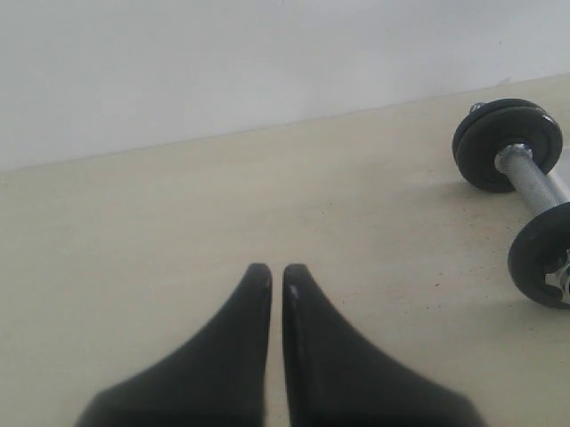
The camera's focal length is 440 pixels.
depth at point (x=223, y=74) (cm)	61.9
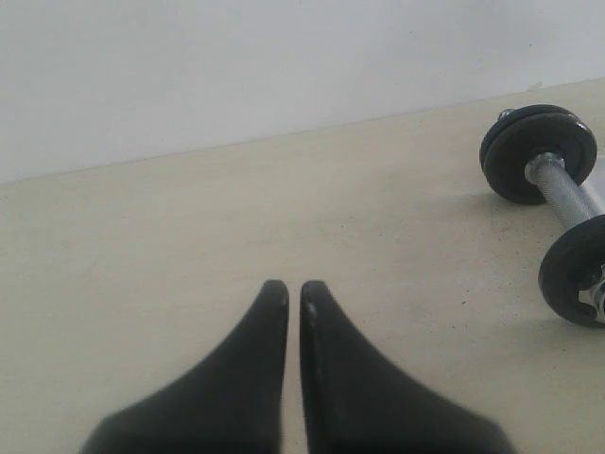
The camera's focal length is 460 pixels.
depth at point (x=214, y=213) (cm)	52.4
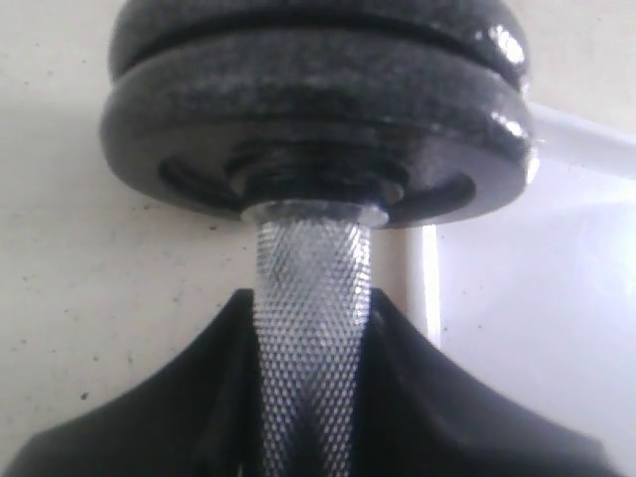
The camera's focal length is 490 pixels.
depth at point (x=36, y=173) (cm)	13.1
